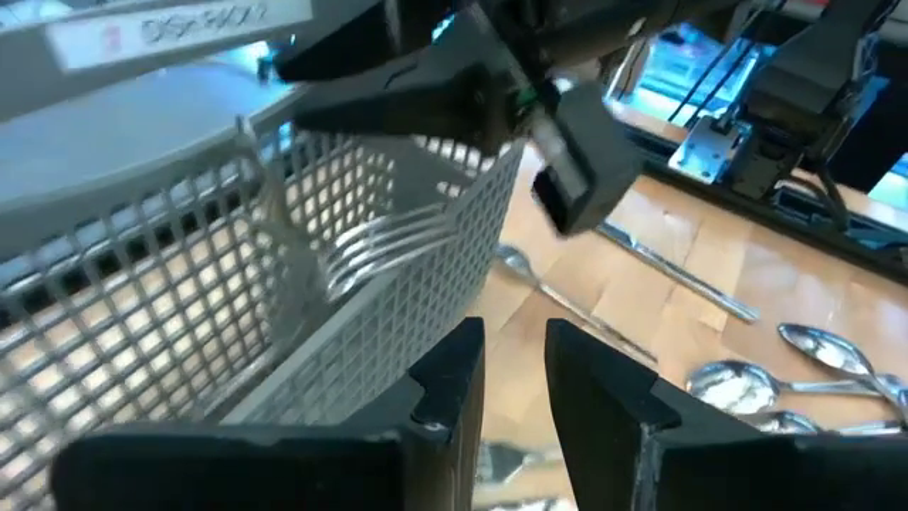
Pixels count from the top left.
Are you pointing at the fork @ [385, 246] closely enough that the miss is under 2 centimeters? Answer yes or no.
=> no
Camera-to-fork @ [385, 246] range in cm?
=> 19.5 centimeters
